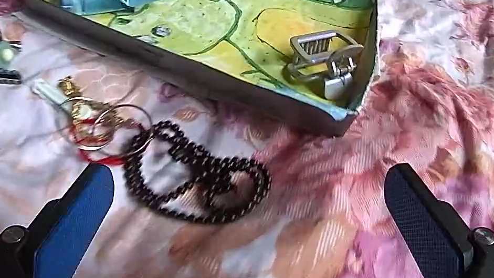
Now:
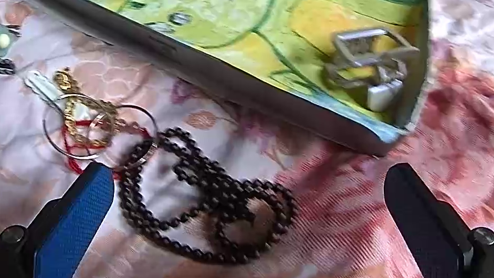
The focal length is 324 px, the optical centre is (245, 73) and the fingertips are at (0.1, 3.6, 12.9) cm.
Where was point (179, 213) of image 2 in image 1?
[176, 188]
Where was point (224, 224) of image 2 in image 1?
[212, 195]
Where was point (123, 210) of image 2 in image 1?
[129, 189]
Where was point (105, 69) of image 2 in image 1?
[102, 76]
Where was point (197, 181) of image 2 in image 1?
[188, 161]
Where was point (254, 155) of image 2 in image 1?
[232, 140]
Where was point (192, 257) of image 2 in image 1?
[190, 221]
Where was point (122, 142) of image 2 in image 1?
[122, 135]
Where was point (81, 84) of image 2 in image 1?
[83, 89]
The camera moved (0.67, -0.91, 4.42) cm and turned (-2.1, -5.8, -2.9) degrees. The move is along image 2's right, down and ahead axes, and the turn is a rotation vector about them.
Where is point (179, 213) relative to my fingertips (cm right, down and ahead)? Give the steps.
Match in image 1: (176, 188)
Lens distortion: significant, but it mostly cancels in the depth
With the camera's turn undone = (176, 188) rotated by (2.1, 5.8, 2.9) degrees = (205, 170)
Shift in y = 170 - 213 = -43 px
Pixels from centre = 170 - 73 = 97 px
Depth = (focal length · move down - pixels from centre · move ahead) / shift = (324 · (-0.91) - 97 · 4.42) / (-43) = (-294.84 - 428.74) / (-43) = -723.58 / (-43) = 16.8 cm
Right of the camera ≈ -3.7 cm
Down from the camera ≈ 7.9 cm
Offset = (right, down, depth) - fingertips = (-3.7, 7.9, 16.8) - (0.1, 3.6, 12.9) = (-3.8, 4.3, 3.9) cm
Would the fingertips close on that exact spot? no
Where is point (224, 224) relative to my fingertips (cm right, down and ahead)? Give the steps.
Match in image 1: (212, 195)
Lens distortion: too large to triangulate
Depth ≈ 15.7 cm
Right of the camera ≈ -1.1 cm
Down from the camera ≈ 8.0 cm
Offset = (right, down, depth) - fingertips = (-1.1, 8.0, 15.7) - (0.1, 3.6, 12.9) = (-1.2, 4.4, 2.8) cm
Would the fingertips close on that exact spot? no
